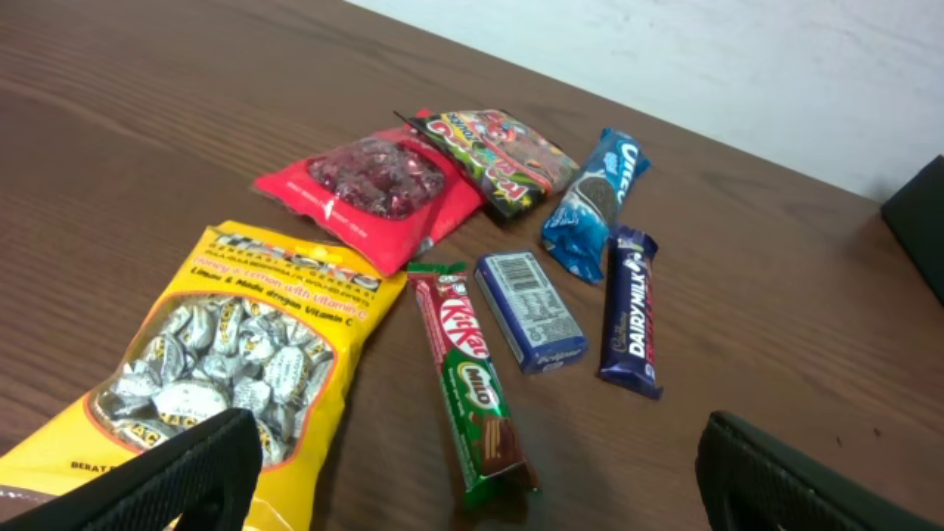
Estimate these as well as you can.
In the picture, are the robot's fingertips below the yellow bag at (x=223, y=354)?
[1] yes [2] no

[1]

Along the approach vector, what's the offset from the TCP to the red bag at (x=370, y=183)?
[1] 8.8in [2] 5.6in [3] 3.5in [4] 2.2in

[1]

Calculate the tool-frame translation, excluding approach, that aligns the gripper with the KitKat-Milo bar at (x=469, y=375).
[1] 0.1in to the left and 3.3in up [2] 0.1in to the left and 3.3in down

[2]

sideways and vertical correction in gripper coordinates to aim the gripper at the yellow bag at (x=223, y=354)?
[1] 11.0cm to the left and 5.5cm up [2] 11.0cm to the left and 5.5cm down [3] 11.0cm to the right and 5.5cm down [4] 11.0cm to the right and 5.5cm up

[2]

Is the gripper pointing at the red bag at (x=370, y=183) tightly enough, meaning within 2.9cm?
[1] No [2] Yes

[1]

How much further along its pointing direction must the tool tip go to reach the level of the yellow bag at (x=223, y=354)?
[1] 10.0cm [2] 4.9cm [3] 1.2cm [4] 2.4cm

[1]

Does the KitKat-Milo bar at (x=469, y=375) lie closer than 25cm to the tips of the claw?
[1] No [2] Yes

[2]

